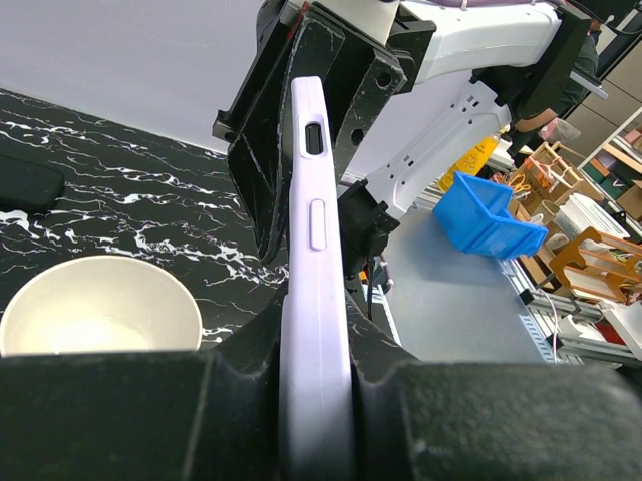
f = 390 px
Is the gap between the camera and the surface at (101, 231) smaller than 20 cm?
No
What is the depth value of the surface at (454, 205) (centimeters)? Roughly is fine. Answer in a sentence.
The surface at (454, 205) sits 86 cm from the camera.
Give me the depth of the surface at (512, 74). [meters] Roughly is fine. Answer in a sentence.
The camera is separated from the surface at (512, 74) by 0.45 m.
